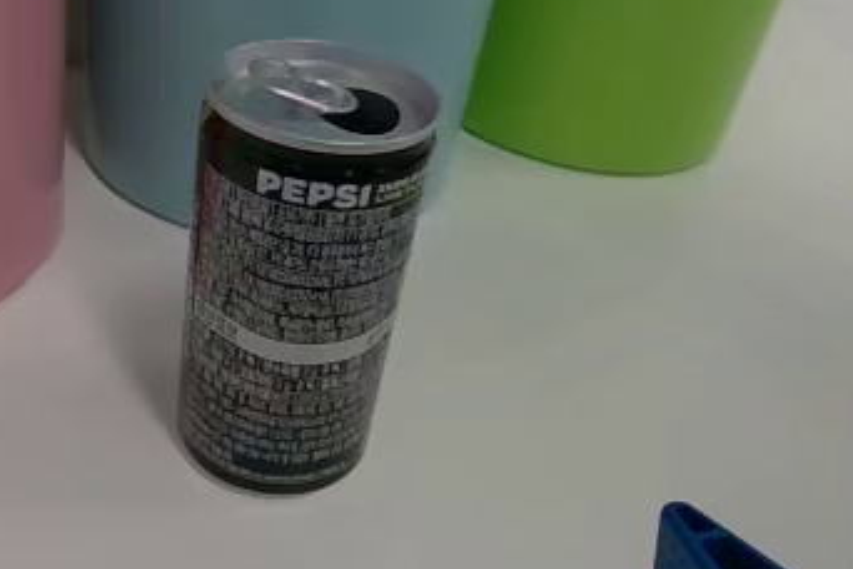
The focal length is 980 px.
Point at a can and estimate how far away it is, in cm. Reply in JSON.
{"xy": [305, 213], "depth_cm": 20.2}
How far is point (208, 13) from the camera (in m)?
0.306
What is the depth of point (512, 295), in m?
0.342
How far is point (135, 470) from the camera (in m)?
0.254
